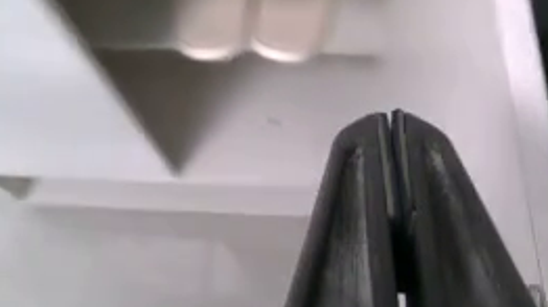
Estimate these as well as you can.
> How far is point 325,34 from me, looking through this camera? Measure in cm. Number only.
72.9
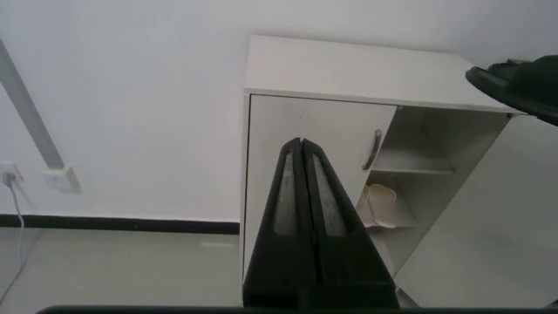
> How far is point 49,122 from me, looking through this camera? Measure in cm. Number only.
78.4
